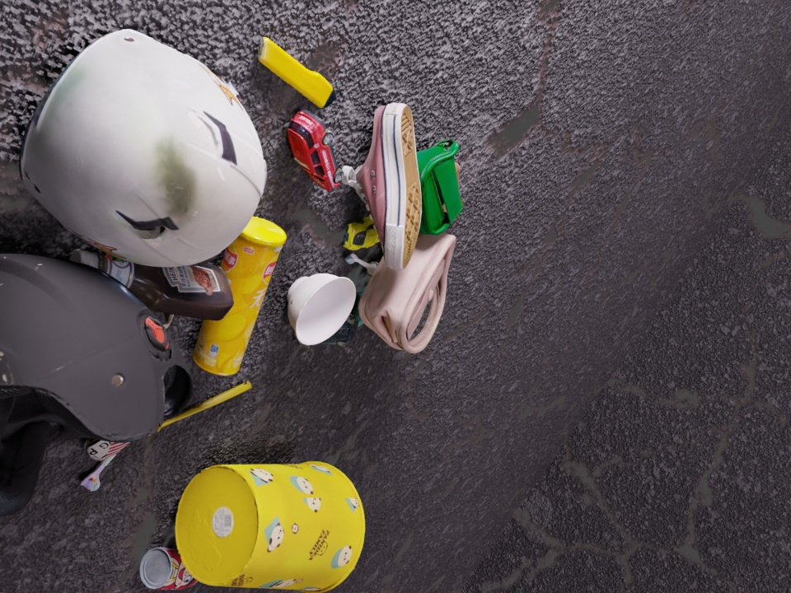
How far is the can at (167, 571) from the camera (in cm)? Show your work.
Edges: (140, 579), (195, 579)
Real span parallel to the image plane ≈ 9.3 cm
Span in pixels = 195 - 140 = 55 px
Focal length ≈ 760 px
Distance = focal length × real span / span in pixels = 760 × 9.3 / 55 = 128.5 cm
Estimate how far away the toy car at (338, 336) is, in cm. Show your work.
Edges: (314, 344), (353, 313)
Real span parallel to the image plane ≈ 8.2 cm
Span in pixels = √((353 - 314)² + (344 - 313)²) = 50 px
Distance = focal length × real span / span in pixels = 760 × 8.2 / 50 = 124.6 cm
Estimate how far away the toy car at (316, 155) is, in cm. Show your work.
Edges: (302, 110), (327, 191)
Real span parallel to the image plane ≈ 10.9 cm
Span in pixels = √((327 - 302)² + (191 - 110)²) = 85 px
Distance = focal length × real span / span in pixels = 760 × 10.9 / 85 = 97.5 cm
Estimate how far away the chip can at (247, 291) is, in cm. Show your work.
Edges: (264, 218), (209, 373)
Real span parallel to the image plane ≈ 21.9 cm
Span in pixels = √((264 - 209)² + (373 - 218)²) = 164 px
Distance = focal length × real span / span in pixels = 760 × 21.9 / 164 = 101.5 cm
